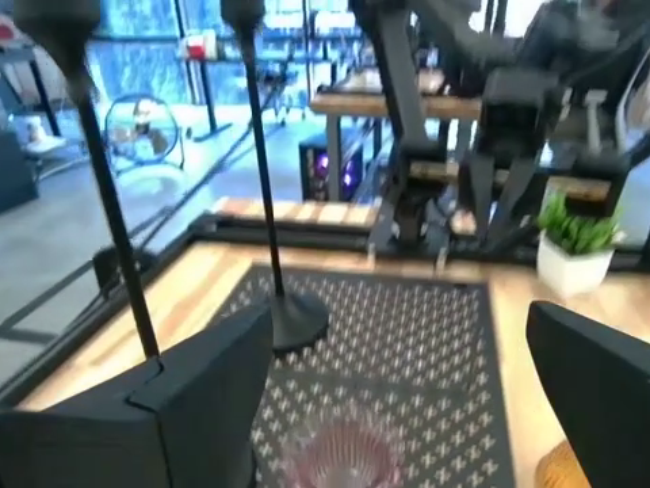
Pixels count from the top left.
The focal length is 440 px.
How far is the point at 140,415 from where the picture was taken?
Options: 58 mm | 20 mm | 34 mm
58 mm
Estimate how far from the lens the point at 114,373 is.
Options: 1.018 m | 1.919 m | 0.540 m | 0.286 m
0.540 m
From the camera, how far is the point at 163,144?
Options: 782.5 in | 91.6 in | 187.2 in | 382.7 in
187.2 in
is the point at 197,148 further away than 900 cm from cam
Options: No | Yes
No
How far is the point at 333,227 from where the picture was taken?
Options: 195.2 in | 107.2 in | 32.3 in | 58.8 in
32.3 in
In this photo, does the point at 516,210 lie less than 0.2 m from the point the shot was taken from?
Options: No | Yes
No
